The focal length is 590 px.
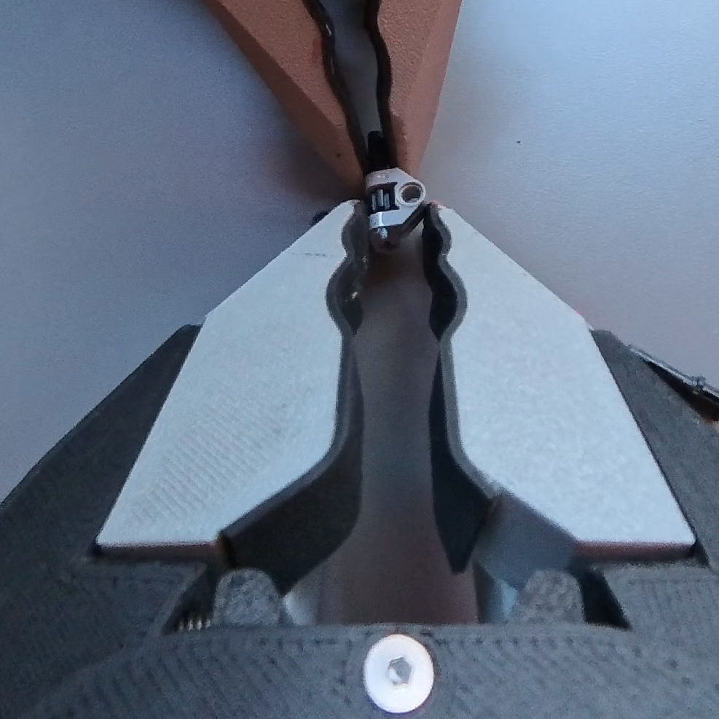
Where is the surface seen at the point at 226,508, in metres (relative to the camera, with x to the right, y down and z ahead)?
(-0.015, 0.016, 0.072)

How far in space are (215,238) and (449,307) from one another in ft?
0.283

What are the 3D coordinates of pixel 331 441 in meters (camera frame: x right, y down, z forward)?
(-0.003, 0.010, 0.078)

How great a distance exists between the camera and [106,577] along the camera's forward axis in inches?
2.63

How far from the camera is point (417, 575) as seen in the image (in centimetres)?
14.5

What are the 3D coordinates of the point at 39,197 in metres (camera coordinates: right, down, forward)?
(-0.098, -0.052, 0.182)

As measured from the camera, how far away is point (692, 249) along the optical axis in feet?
0.450

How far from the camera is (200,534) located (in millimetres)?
70

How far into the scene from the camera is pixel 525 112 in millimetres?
150

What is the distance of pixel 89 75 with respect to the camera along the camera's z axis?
0.183 m

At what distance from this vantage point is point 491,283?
0.104 m

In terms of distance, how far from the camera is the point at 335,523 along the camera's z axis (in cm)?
7.7

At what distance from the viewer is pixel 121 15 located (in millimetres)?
183
